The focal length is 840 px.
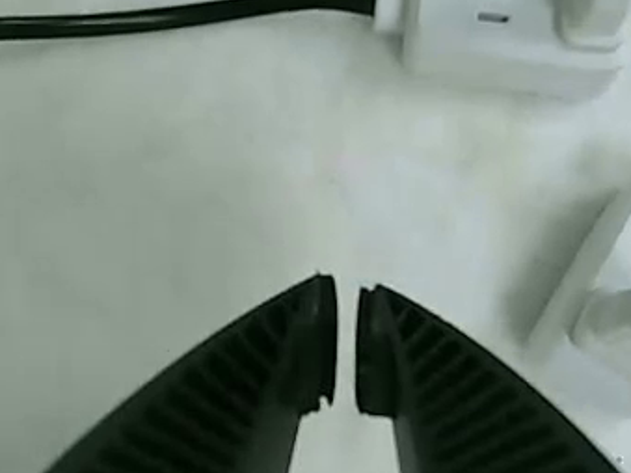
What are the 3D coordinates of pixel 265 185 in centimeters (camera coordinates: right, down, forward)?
(-1.1, -1.2, 19.3)

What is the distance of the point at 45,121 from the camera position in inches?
7.71

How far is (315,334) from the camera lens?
0.125 m

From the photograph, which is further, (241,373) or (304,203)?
(304,203)

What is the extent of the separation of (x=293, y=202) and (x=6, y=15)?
80 mm

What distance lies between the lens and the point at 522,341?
7.30 inches

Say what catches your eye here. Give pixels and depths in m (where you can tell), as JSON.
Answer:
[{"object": "corded socket block", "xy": [483, 8], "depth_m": 0.187}, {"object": "long black cord", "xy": [64, 23]}]

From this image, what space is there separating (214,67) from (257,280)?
52 mm

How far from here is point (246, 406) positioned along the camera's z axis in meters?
0.106

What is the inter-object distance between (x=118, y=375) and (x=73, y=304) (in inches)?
0.72

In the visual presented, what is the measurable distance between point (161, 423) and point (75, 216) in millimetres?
99

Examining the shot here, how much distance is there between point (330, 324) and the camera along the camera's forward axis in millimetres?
130

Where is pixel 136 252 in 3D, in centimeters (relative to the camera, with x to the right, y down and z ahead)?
(-3.9, 0.3, 18.9)

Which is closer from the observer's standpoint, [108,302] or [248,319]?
[248,319]

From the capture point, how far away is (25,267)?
0.188 metres

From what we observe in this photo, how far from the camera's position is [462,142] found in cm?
19.6

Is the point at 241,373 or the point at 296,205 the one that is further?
the point at 296,205

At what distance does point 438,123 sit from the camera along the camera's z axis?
0.647 feet
